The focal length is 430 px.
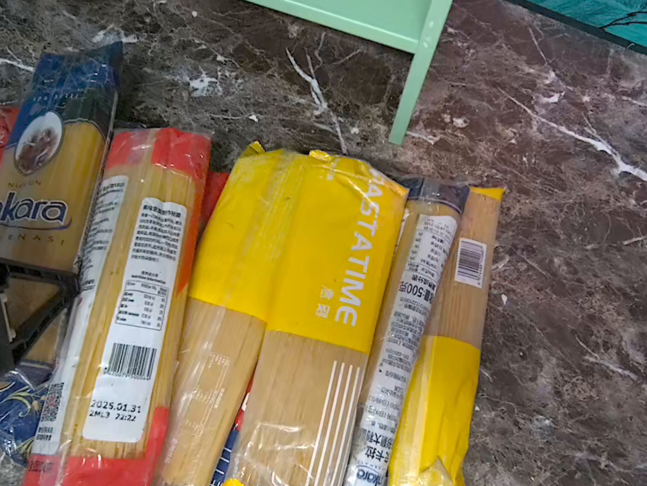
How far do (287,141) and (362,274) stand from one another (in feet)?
0.569

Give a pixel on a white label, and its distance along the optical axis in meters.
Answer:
(123, 321), 0.298 meters

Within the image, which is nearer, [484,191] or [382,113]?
[484,191]

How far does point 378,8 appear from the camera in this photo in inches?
12.98

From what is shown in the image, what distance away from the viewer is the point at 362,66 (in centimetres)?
47.2

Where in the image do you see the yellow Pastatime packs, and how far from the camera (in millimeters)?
(317,287), 319 millimeters

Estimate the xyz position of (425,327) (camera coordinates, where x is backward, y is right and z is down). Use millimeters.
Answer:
(-328, 79, 62)

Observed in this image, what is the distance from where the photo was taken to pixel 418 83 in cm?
35.1

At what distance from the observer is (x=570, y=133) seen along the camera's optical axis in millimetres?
451

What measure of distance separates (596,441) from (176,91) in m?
0.489

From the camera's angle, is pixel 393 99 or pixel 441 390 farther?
pixel 393 99

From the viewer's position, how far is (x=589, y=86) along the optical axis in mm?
473

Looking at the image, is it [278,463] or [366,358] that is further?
[366,358]

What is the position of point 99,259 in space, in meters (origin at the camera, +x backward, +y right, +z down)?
(-0.321, -0.160, 0.013)

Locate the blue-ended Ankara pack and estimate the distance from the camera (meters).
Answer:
[49,181], 0.340 meters

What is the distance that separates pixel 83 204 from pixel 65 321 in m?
0.085

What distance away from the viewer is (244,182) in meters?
0.382

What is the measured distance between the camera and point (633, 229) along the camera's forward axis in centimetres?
41.4

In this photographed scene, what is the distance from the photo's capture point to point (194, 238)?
1.147ft

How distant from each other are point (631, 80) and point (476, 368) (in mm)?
366
